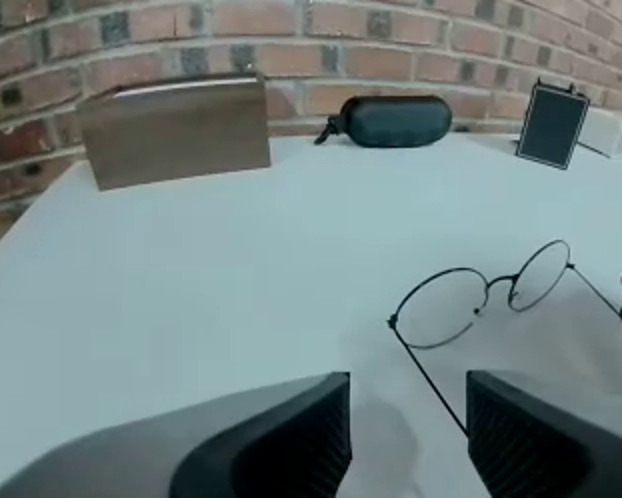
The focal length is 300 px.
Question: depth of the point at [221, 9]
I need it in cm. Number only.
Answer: 33.7

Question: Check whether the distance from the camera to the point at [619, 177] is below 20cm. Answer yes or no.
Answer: No

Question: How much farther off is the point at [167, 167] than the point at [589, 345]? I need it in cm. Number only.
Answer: 19.3

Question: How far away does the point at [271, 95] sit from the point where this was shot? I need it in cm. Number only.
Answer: 41.7

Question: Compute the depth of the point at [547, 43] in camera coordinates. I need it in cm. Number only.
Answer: 39.8

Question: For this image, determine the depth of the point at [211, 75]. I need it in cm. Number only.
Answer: 38.6

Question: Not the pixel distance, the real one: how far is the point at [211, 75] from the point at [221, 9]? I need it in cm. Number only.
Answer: 8.7

